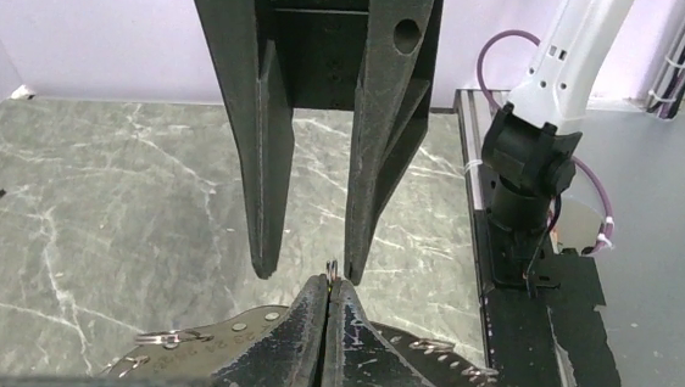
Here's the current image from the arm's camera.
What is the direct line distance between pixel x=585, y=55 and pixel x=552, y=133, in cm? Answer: Around 7.1cm.
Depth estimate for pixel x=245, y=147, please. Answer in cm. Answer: Around 16.6cm.
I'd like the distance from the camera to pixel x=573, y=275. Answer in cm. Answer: Pixel x=573, y=275 sits about 54.8cm away.
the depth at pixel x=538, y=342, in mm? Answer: Close to 490mm.
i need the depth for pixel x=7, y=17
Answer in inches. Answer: It's roughly 32.2in from the lens.
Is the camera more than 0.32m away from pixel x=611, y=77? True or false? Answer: true
